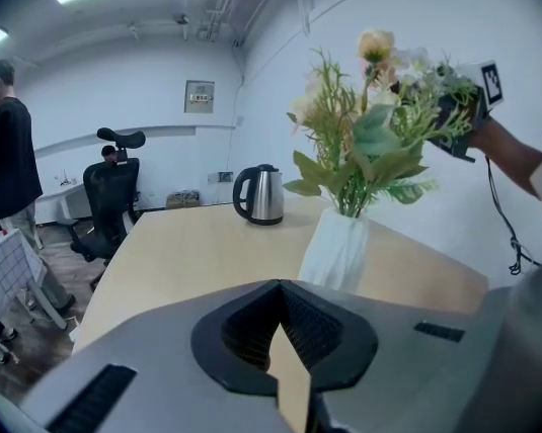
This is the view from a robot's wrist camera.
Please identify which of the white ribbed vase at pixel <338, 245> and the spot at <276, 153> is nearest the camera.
The white ribbed vase at pixel <338, 245> is the nearer one.
